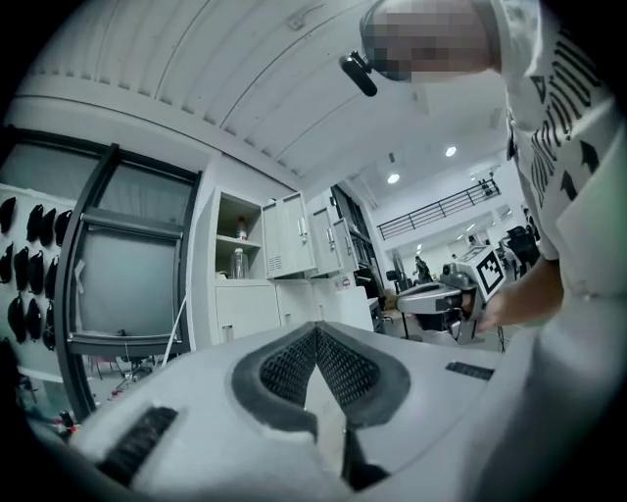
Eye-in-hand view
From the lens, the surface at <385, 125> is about 130.8 cm away.
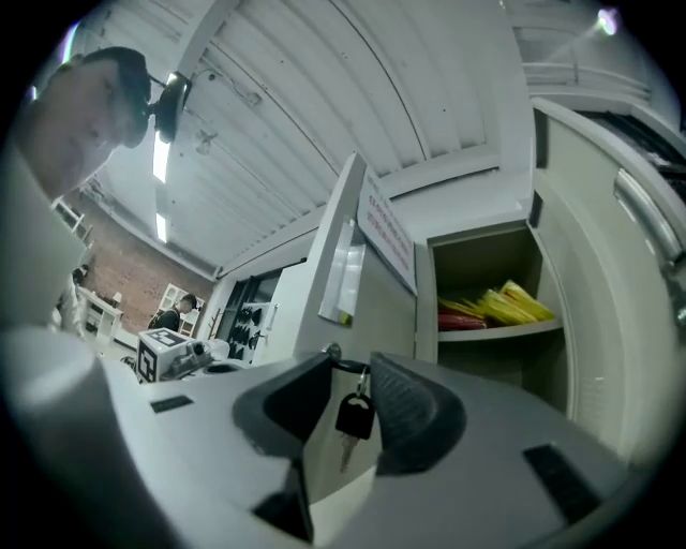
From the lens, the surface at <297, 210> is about 178.0 cm away.
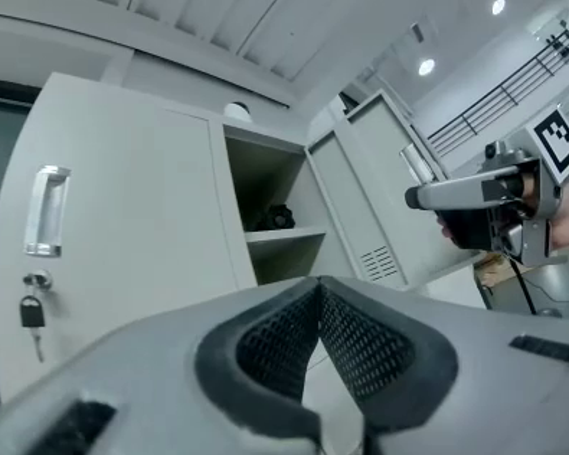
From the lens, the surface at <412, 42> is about 310.2 cm away.
